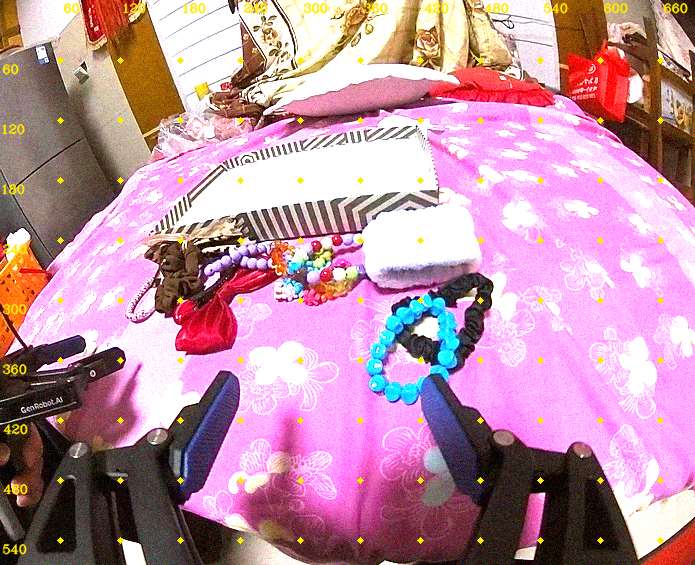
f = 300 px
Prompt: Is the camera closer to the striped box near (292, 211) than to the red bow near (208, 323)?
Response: no

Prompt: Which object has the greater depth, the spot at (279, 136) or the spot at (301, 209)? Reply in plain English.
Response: I think the spot at (279, 136).

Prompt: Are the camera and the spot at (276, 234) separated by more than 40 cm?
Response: no

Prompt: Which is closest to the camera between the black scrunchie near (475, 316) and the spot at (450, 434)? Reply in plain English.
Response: It's the spot at (450, 434).

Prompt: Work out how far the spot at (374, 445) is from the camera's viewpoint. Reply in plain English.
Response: 13.5 cm or so.

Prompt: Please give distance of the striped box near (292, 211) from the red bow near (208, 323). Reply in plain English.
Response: About 12.4 cm apart.

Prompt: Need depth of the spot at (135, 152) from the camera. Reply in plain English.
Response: That's 129.6 cm.

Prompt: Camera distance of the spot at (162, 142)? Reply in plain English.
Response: It's roughly 84.3 cm from the lens.

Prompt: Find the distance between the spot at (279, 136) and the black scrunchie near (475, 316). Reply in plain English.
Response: Somewhere around 66.5 cm.

